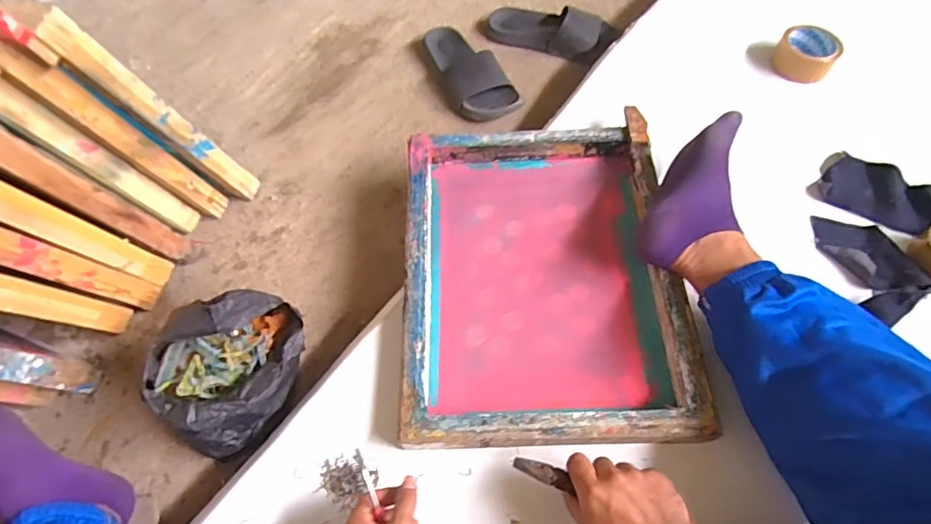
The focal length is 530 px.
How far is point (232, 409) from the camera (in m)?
0.599
